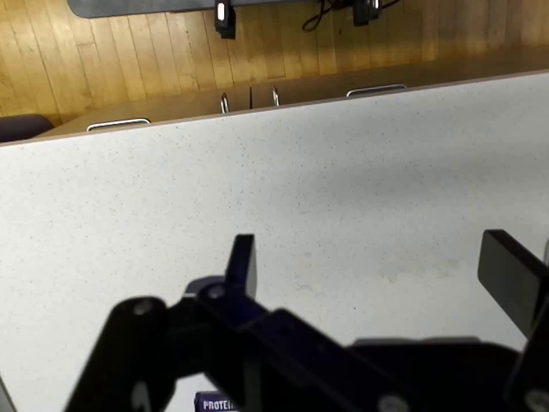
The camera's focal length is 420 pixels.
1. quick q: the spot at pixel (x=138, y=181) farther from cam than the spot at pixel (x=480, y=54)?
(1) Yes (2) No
(2)
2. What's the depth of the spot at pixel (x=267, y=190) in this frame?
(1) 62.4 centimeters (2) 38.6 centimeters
(1)
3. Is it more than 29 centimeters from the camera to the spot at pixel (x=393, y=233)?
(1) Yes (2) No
(1)
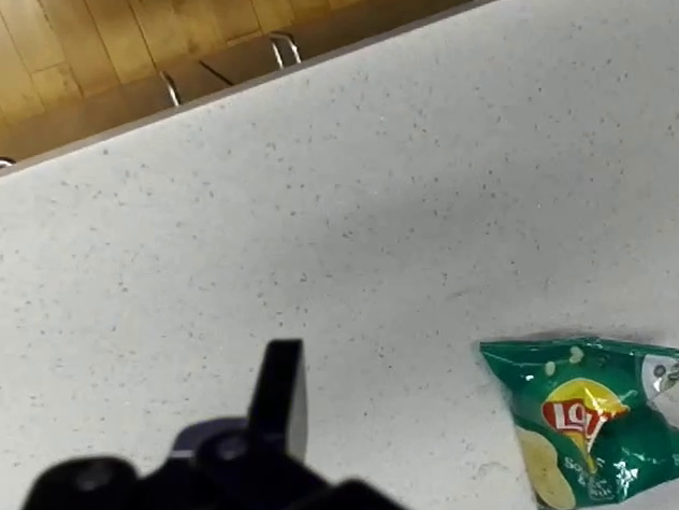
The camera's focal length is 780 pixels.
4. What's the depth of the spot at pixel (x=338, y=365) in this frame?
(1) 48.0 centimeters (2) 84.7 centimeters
(1)
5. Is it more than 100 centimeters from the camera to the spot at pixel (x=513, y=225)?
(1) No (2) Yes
(1)
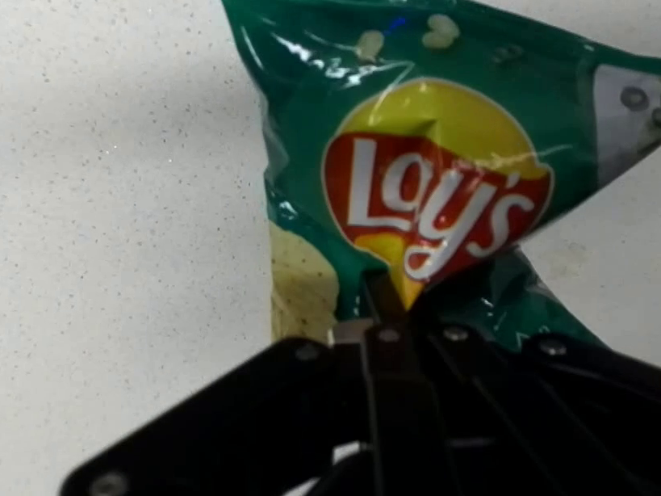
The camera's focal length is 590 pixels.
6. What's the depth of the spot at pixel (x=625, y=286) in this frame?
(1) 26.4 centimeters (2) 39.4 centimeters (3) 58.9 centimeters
(3)
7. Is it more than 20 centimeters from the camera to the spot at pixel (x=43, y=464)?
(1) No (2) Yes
(2)
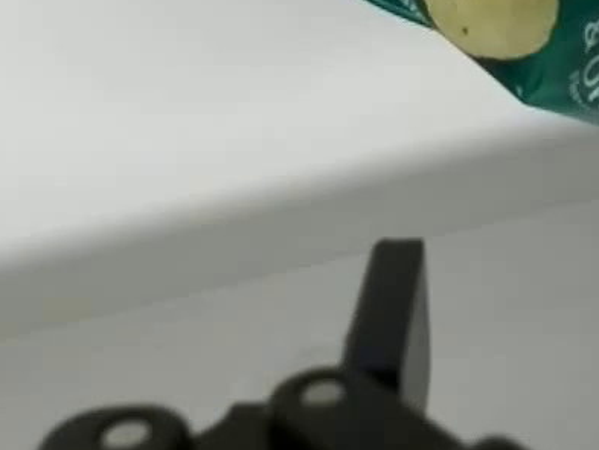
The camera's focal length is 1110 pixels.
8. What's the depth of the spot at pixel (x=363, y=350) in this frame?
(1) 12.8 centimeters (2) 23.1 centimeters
(1)
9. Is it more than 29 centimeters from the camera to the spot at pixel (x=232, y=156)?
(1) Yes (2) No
(1)
